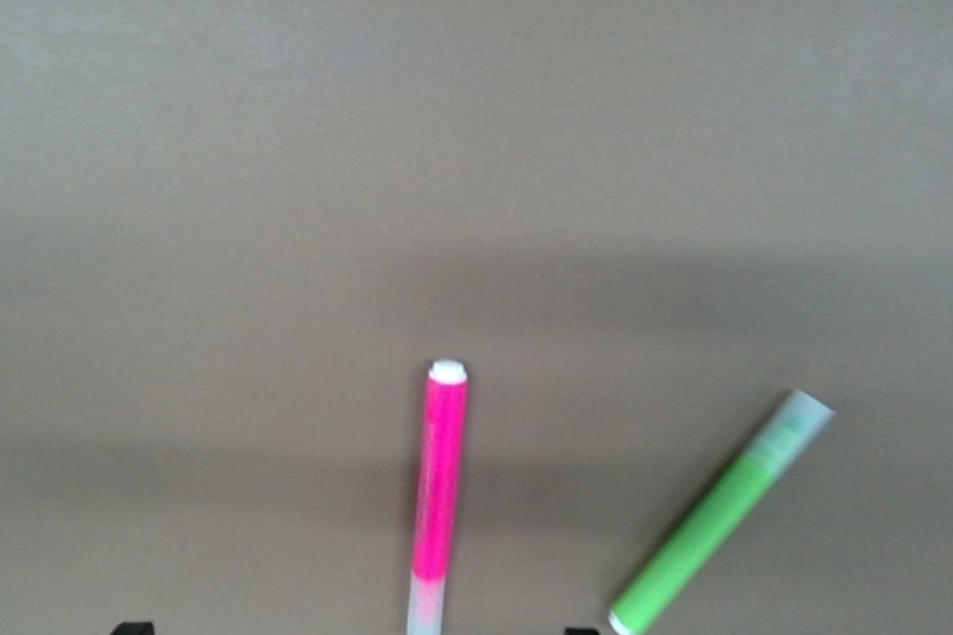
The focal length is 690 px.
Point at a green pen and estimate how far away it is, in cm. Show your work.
Position in the image: (803, 415)
Edges: (619, 632), (815, 399)
Apparent size = √((815 - 619)² + (632 - 399)²) = 304 px
Actual size ≈ 13.0 cm
Depth = focal length · actual size / apparent size = 690 · 13.0 / 304 = 29.5 cm
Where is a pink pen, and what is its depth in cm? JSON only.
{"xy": [446, 403], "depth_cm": 27.0}
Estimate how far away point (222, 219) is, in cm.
26.2
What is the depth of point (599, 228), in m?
0.26
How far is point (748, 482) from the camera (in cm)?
28.5
